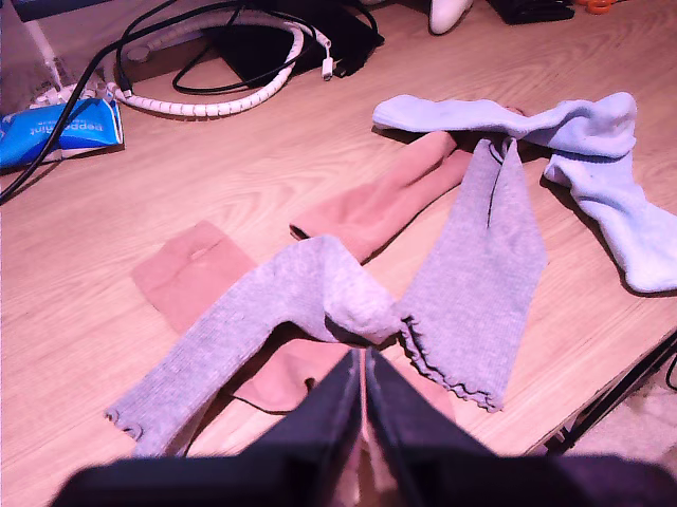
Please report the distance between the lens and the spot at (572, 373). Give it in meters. 0.302 m
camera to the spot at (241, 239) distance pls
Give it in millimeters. 388 mm
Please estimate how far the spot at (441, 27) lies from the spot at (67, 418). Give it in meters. 0.559 m
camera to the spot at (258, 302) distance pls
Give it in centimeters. 31.4 cm
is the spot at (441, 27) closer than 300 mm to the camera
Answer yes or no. no
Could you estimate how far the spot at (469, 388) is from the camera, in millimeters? 291 mm
